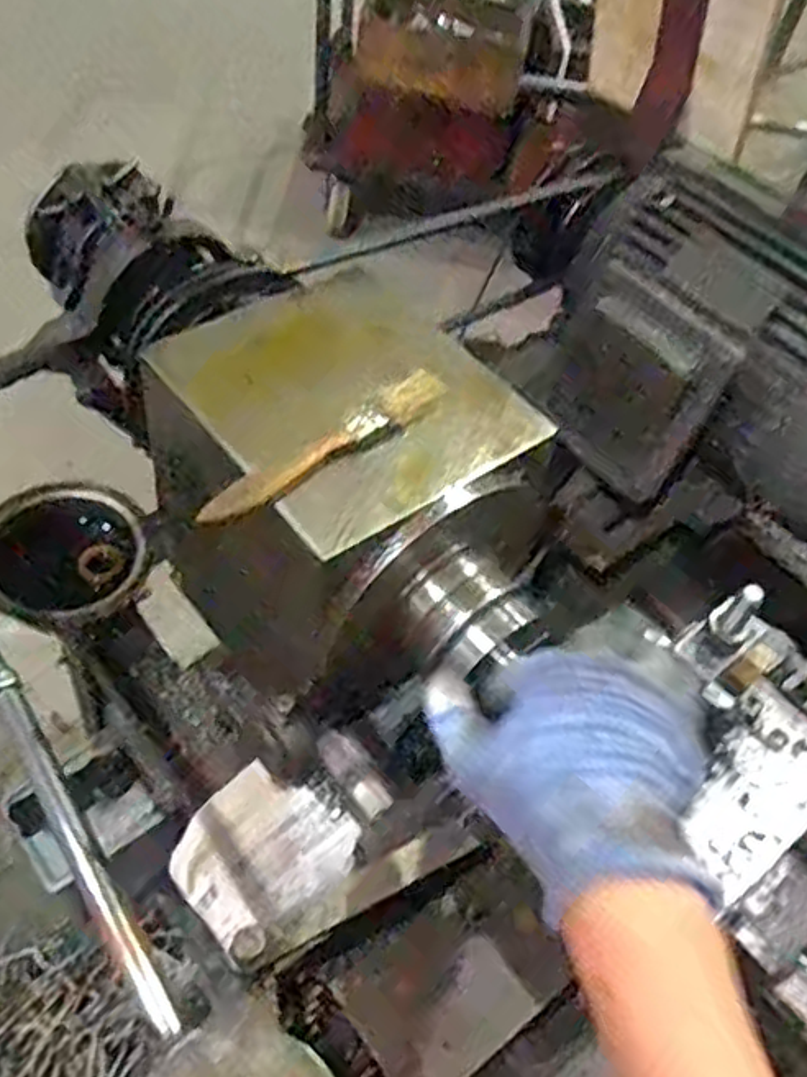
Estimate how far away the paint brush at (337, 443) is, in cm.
45.2
